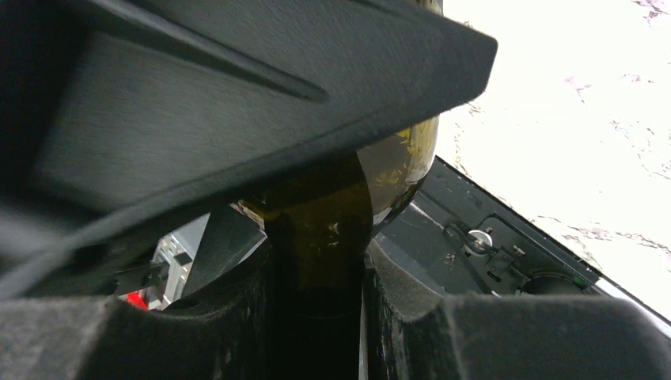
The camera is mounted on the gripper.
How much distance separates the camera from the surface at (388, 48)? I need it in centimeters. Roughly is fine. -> 6 cm
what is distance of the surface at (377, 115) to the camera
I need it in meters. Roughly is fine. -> 0.06 m
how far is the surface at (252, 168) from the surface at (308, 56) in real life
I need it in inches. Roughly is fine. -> 1 in
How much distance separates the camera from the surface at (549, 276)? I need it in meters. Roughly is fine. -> 0.33 m
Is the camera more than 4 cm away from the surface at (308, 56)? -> Yes
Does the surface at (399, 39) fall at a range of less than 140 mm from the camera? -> Yes
